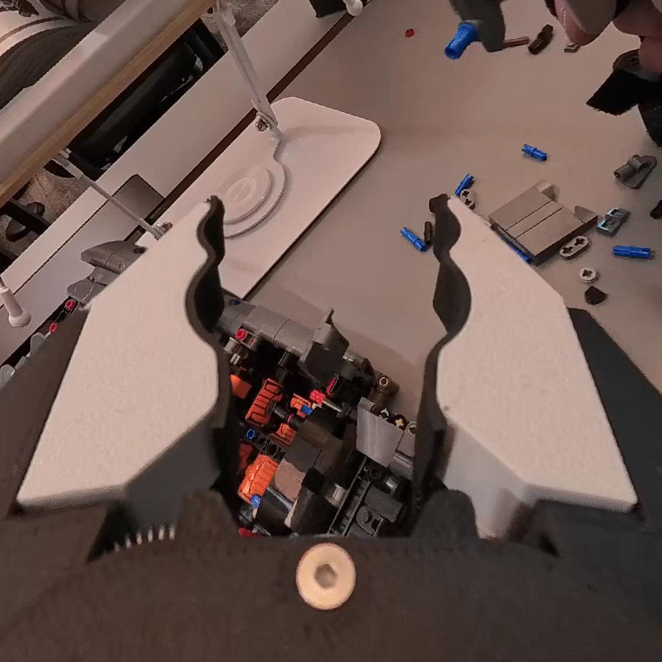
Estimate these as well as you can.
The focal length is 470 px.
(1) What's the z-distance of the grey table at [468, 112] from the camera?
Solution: Roughly 0.326 m
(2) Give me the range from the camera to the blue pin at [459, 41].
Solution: Roughly 0.117 m
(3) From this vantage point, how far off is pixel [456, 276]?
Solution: Roughly 0.099 m
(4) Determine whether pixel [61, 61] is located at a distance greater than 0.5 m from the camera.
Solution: No
